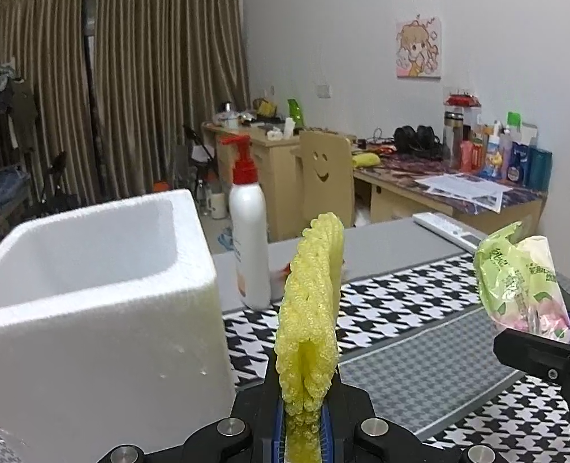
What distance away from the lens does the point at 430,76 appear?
4.595ft

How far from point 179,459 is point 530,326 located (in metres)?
0.16

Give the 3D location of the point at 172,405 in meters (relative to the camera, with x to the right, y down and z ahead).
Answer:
(-0.065, 0.096, 0.171)

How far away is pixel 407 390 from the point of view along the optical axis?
27.8 cm

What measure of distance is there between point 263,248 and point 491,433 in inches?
11.73

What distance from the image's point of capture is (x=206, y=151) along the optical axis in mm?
3138

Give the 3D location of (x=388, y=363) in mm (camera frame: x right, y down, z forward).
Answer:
(102, 128, 314)

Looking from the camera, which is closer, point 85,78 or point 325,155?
point 325,155

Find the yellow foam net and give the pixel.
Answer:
(309, 304)

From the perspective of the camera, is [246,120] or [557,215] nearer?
[557,215]

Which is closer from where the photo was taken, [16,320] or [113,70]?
[16,320]

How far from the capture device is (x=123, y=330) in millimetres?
147

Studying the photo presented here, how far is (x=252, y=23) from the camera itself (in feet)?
10.58

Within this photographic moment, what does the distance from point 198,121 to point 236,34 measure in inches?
42.90

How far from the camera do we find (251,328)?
1.236 feet

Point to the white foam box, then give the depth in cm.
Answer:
(90, 321), 13.9 cm

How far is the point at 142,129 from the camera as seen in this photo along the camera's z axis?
338.0 centimetres

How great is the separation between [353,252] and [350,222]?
27.19 inches

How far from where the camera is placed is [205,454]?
6.5 centimetres
